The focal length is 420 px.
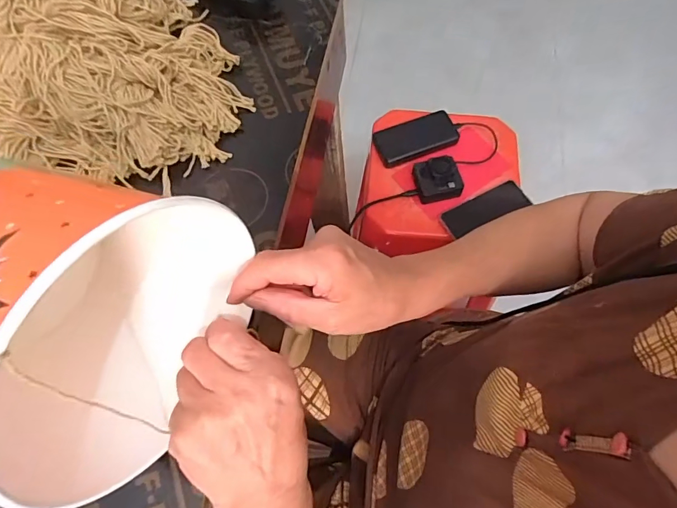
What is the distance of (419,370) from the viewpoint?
17.54 inches

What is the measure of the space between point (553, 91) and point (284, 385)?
218.7cm

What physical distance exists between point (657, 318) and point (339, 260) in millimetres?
187

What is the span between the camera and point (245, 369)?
24.9cm

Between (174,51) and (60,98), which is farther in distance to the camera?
(174,51)

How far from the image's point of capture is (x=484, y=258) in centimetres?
33.6

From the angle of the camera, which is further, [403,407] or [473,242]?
[403,407]

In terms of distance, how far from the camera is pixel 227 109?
0.401 meters

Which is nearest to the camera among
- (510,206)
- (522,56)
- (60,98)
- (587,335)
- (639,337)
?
(639,337)

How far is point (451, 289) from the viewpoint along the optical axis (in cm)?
31.9

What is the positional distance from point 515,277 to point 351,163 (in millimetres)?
1337

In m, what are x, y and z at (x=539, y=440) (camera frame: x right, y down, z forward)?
(0.122, 0.114, 0.244)

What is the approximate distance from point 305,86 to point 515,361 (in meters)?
0.321

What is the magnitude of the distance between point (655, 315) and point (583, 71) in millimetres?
2210

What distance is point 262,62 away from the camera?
435mm

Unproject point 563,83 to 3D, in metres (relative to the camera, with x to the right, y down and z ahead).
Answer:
(1.097, -0.830, 1.937)

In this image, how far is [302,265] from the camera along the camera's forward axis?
269 mm

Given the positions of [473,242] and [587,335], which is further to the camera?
[473,242]

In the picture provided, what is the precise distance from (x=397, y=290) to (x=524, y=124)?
6.563 ft

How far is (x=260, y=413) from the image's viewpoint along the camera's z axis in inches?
9.57

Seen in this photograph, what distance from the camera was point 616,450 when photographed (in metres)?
0.190

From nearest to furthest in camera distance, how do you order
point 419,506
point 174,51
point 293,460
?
1. point 293,460
2. point 419,506
3. point 174,51

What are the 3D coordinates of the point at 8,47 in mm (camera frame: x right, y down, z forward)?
(-273, -172, 376)
